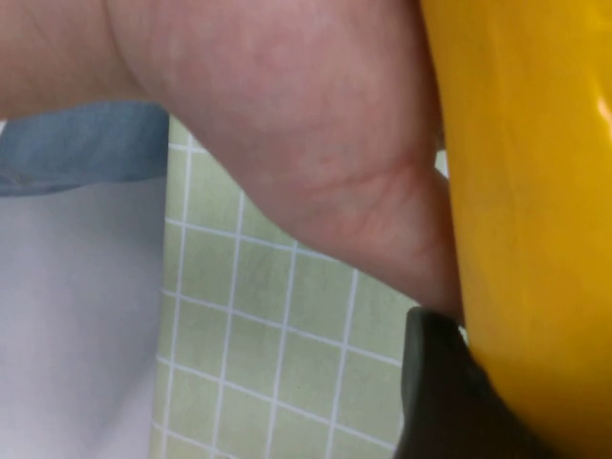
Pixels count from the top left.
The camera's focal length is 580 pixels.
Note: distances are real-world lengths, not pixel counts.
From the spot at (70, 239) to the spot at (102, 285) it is 64 mm.
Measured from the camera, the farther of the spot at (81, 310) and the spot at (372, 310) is the spot at (81, 310).
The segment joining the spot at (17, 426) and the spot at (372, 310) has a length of 404 mm.
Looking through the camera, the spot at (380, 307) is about 324 mm away.
